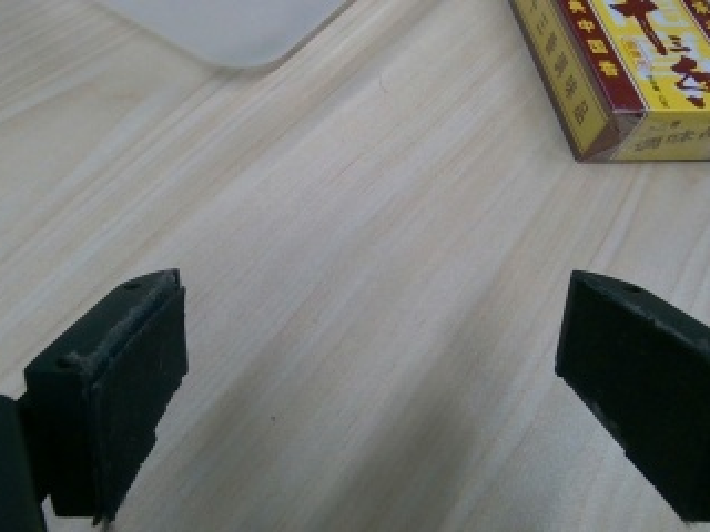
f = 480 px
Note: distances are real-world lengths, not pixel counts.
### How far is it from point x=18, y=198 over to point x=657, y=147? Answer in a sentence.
Point x=657, y=147 lies at a distance from point x=18, y=198 of about 8.2 in.

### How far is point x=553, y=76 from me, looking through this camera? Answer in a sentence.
The z-distance from the camera to point x=553, y=76 is 7.2 in.

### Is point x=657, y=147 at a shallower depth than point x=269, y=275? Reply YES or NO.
NO

